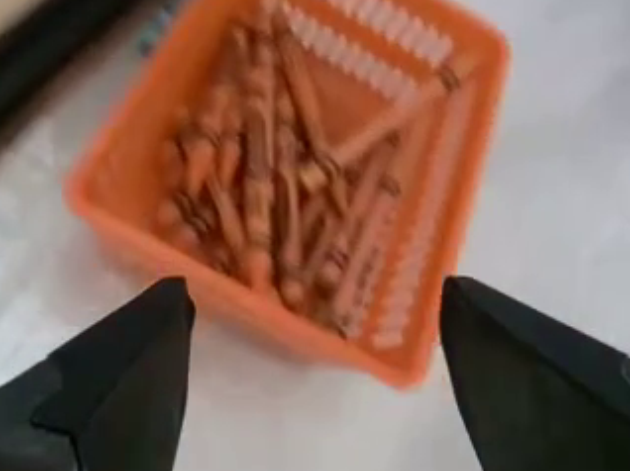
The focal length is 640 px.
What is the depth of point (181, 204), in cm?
22.5
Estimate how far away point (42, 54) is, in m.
0.23
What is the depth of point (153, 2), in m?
0.28
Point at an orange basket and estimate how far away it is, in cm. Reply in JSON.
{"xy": [377, 24], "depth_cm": 26.7}
